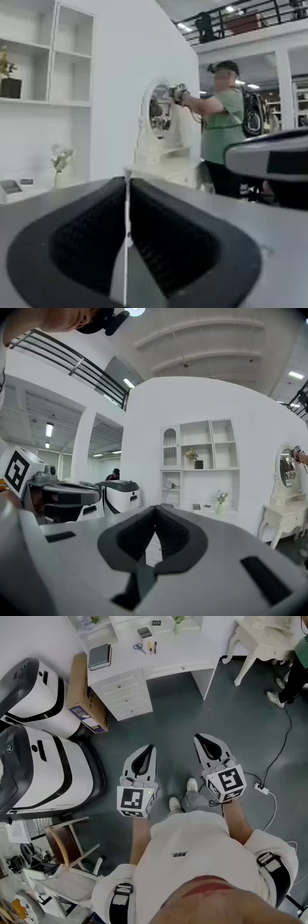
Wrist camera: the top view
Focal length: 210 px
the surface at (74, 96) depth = 133.2 centimeters
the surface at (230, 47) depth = 402.1 centimeters
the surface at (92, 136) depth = 129.2 centimeters
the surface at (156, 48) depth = 200.0 centimeters
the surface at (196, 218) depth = 7.8 centimeters
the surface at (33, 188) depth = 113.1 centimeters
